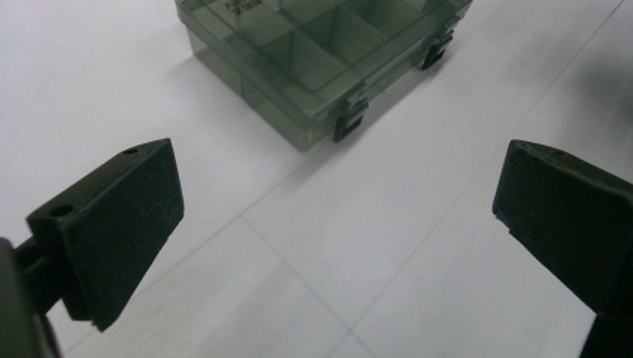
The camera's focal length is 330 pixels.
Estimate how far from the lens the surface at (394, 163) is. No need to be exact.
24 centimeters
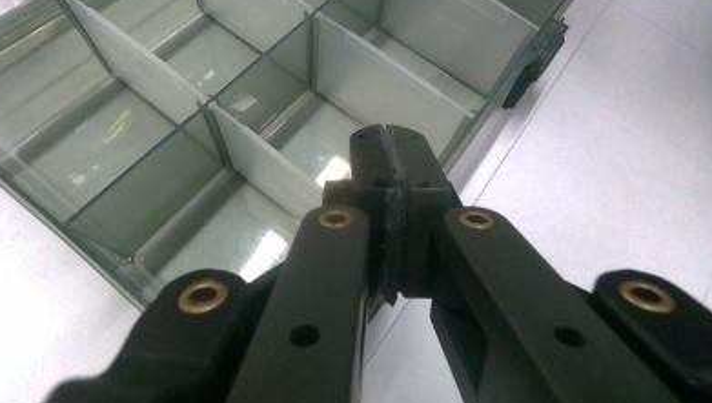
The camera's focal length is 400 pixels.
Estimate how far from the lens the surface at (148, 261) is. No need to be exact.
13 centimeters
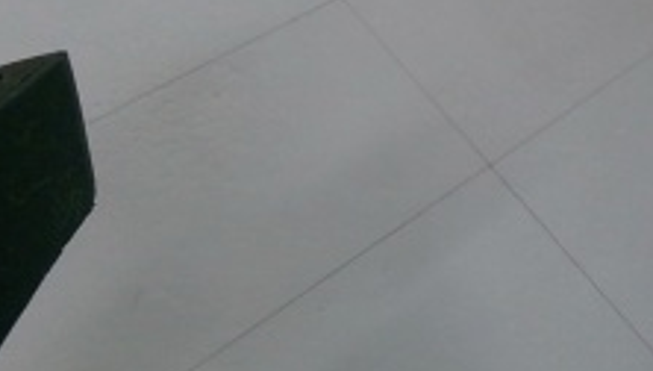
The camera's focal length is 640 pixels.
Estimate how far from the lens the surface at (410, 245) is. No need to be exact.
21 centimeters
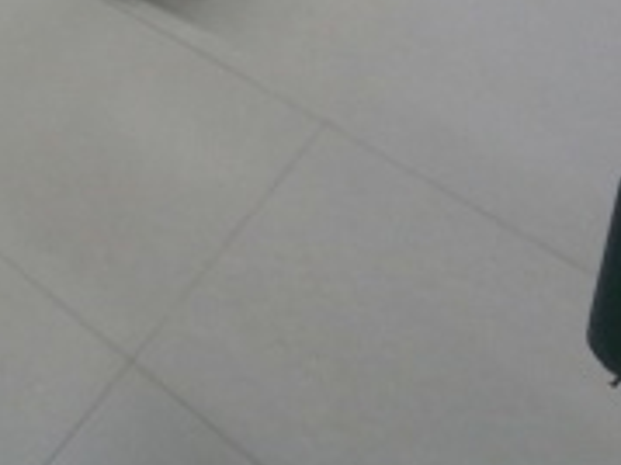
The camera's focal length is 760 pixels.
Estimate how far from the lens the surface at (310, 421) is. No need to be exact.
20 centimeters
